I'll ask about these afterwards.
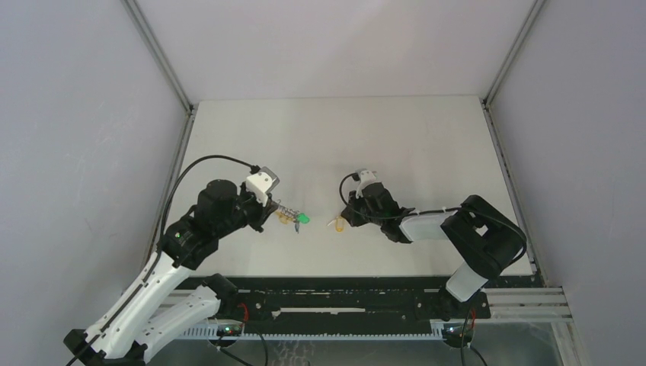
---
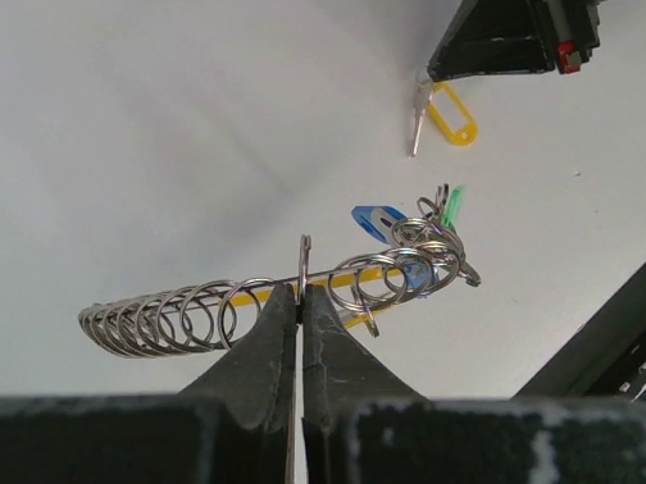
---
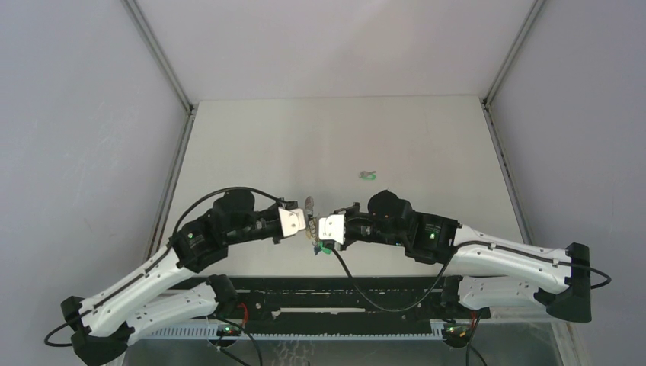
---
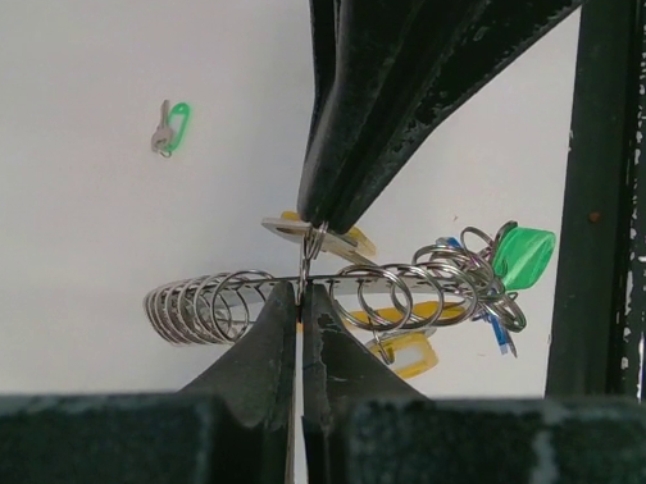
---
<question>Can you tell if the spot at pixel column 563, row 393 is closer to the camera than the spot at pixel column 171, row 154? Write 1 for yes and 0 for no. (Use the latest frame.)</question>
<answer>1</answer>
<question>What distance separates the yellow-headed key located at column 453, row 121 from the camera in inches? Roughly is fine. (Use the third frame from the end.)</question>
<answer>15 inches</answer>
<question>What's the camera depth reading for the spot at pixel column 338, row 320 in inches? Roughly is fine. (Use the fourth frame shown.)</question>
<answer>5 inches</answer>
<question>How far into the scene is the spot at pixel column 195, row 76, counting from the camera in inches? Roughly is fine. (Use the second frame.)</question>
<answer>15 inches</answer>
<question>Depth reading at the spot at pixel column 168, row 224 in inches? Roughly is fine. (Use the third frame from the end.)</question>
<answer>15 inches</answer>
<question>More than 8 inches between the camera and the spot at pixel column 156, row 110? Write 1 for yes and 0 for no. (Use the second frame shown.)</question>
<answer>1</answer>
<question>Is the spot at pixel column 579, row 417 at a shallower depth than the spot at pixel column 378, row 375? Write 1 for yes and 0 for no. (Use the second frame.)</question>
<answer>1</answer>
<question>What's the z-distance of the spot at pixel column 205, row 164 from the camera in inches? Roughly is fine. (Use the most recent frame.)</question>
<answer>19 inches</answer>
